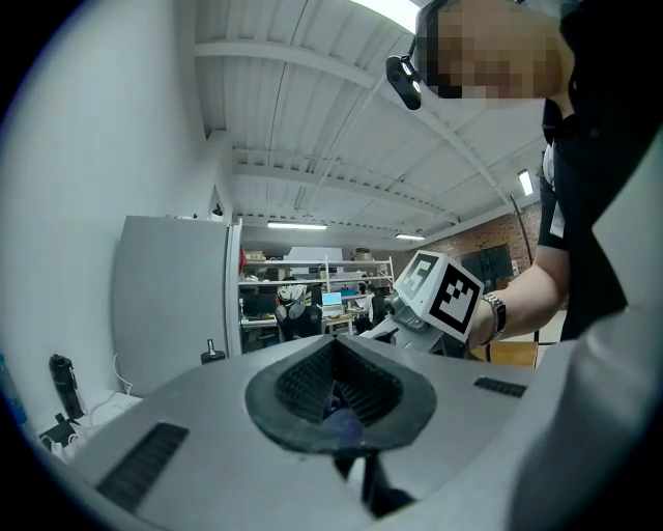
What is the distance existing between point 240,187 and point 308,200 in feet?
4.086

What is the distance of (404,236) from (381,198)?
5.936 ft

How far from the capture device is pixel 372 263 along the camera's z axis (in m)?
3.961

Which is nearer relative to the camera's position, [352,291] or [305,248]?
[352,291]

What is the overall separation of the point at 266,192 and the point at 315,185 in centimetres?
97.6

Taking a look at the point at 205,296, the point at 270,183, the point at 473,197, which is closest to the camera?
the point at 205,296

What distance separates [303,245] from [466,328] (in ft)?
12.826

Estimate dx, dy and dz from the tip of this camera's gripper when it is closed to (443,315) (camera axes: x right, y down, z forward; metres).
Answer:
(0.090, -0.004, 0.007)

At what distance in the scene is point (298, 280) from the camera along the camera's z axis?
129.52 inches

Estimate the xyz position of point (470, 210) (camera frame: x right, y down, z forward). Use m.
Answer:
(3.756, -1.357, 3.343)

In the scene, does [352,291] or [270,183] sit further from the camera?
[352,291]

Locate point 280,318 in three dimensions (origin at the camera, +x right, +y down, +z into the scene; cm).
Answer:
(-48.3, 54.8, 137.3)

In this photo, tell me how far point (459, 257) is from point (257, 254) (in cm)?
528.5

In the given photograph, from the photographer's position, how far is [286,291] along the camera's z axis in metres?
1.421

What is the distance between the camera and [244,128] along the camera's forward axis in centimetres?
130.9

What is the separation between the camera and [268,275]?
3.635 metres

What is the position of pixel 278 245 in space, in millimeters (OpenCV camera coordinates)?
(-1378, -378, 3885)

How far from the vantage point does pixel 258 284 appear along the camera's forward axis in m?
3.046

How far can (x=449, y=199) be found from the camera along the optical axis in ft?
9.732

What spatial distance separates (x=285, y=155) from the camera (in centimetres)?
178.1

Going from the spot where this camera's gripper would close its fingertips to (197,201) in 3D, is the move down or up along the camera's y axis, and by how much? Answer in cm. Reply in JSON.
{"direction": "up", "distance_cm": 54.1}

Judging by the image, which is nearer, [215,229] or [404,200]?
[215,229]

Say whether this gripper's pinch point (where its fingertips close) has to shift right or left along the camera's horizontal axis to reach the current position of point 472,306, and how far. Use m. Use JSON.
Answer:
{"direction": "right", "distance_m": 0.129}

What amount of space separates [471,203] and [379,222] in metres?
2.476

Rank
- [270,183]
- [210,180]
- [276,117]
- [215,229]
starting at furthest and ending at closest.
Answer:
1. [270,183]
2. [276,117]
3. [210,180]
4. [215,229]

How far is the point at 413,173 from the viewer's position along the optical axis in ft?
7.394

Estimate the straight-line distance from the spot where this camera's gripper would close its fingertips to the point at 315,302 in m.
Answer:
2.944
